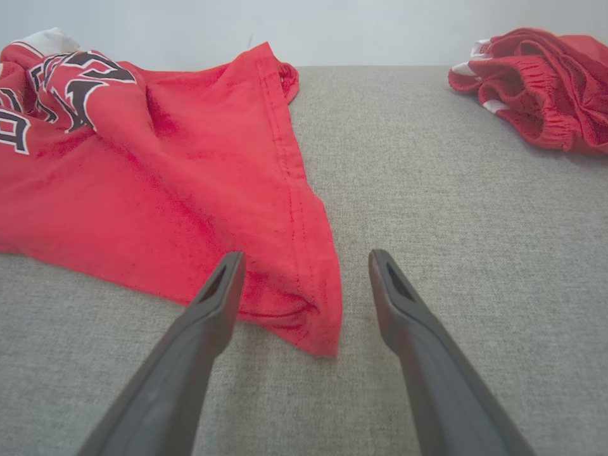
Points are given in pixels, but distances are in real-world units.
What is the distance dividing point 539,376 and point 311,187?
141 mm

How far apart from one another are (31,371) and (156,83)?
24.7cm

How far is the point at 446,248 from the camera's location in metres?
0.152

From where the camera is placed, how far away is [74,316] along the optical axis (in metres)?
0.140

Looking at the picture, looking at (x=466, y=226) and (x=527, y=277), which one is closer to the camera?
(x=527, y=277)

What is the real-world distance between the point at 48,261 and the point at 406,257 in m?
0.189

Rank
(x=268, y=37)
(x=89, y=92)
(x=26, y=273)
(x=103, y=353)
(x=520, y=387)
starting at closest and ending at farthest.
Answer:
(x=520, y=387) → (x=103, y=353) → (x=26, y=273) → (x=89, y=92) → (x=268, y=37)

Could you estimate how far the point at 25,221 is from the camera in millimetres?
177

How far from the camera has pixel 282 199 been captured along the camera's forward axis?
0.169m

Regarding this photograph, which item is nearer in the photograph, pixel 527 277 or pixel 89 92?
pixel 527 277

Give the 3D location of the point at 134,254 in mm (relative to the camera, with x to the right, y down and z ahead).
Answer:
(-87, 14, 162)

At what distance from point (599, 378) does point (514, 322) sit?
0.115 feet

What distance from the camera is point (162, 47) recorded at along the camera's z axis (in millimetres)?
567

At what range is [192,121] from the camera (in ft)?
0.763

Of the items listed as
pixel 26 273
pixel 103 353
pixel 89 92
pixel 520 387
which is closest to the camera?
pixel 520 387

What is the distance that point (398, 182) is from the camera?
0.187 meters

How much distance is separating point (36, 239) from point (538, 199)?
0.282m

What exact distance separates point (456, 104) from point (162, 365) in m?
0.289

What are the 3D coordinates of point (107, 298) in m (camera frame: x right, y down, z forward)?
(-0.092, 0.033, 0.145)

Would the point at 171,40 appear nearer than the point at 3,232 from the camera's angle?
No

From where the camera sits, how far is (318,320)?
0.408ft

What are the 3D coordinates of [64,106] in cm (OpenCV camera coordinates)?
(-16.6, -8.4, 22.3)

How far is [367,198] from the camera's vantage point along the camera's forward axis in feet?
0.586
